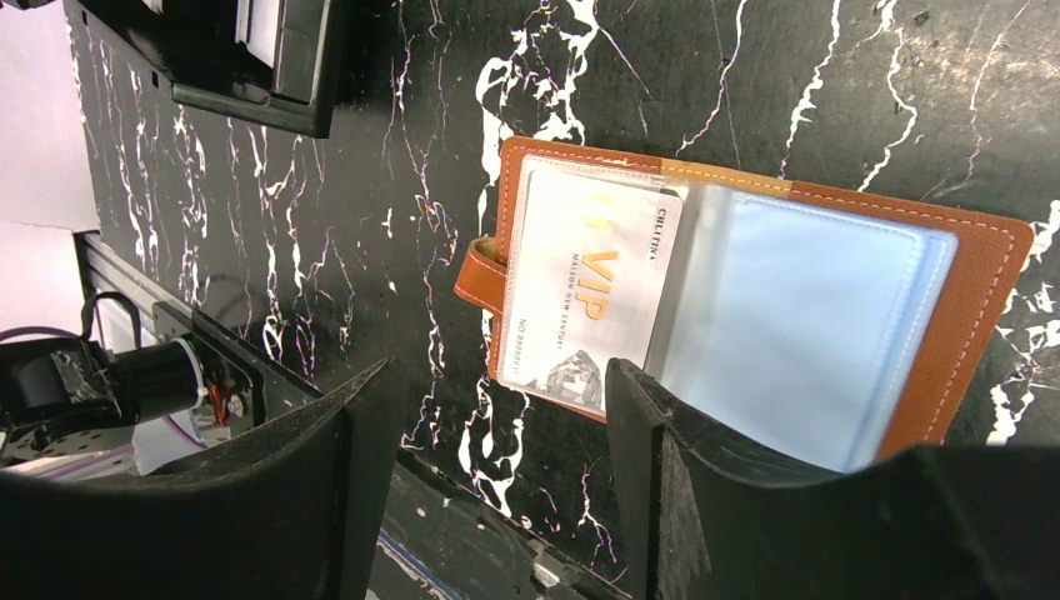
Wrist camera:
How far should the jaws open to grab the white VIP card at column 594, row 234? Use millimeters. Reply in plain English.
The white VIP card at column 594, row 234 is approximately 58 mm in width.

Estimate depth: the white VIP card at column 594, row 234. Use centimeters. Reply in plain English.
Along the camera's viewing axis, the white VIP card at column 594, row 234 is 19 cm out.

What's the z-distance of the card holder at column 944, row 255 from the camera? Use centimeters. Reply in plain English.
The distance between the lens and the card holder at column 944, row 255 is 13 cm.

